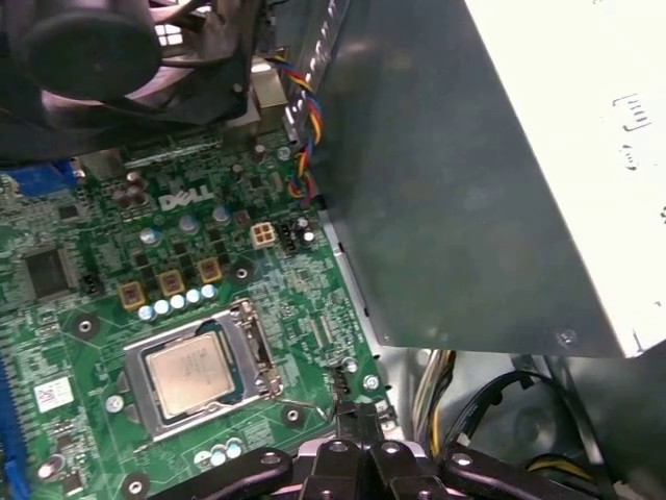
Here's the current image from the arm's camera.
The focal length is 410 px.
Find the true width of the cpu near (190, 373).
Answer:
3.3 centimeters
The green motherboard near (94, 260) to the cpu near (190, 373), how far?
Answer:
7.1 centimeters
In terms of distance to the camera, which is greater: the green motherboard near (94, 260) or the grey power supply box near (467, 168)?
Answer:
the green motherboard
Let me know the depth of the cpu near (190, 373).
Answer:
18.9 centimeters
